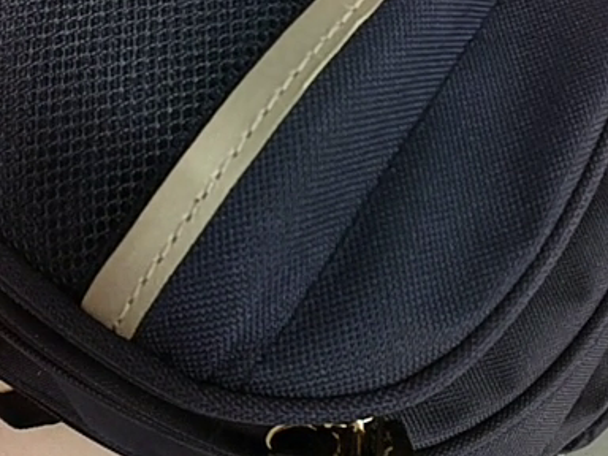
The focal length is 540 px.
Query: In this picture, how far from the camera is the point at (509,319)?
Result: The point at (509,319) sits about 8.8 cm away.
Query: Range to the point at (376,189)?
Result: The depth is 8.9 cm.
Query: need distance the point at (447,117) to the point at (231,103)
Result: About 4.0 cm, straight-line.
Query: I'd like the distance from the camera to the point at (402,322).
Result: It's roughly 8.4 cm from the lens.
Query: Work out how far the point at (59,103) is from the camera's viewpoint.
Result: I'd say 7.6 cm.
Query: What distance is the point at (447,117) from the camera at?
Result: Its depth is about 9.3 cm.
